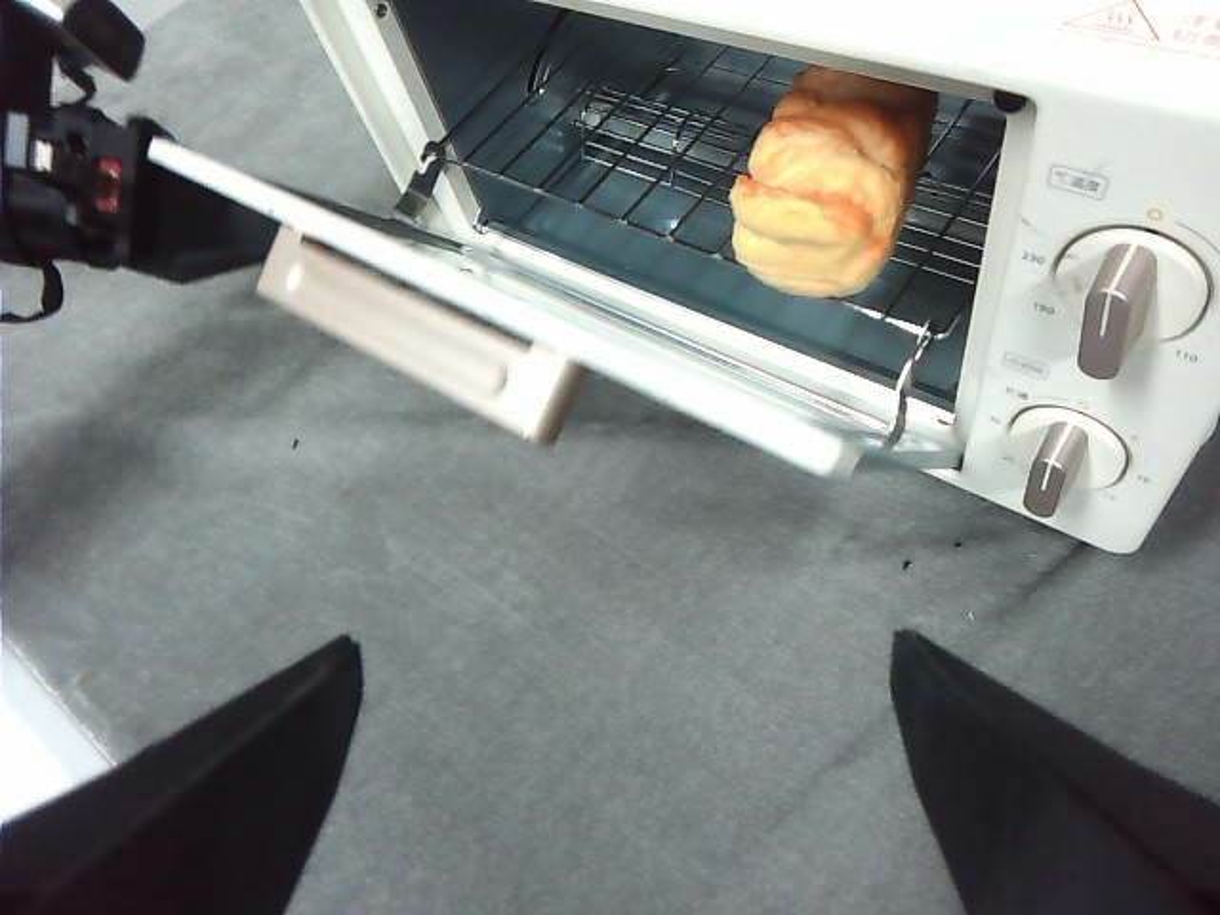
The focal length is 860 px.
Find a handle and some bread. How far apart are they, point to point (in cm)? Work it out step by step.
Handle: at (515, 382), depth ≈ 24.8 cm
Bread: at (824, 195), depth ≈ 29.0 cm
Offset across the image ≈ 11.9 cm
Depth offset = 29.0 - 24.8 = 4.2 cm
Straight-line distance = sqrt(offset across the image^2 + depth offset^2) = sqrt(11.9^2 + 4.2^2) = 12.6 cm
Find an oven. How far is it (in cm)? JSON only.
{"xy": [1026, 357], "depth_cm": 26.3}
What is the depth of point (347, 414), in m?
0.466
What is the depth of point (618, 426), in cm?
42.4
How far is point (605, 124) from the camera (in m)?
0.491
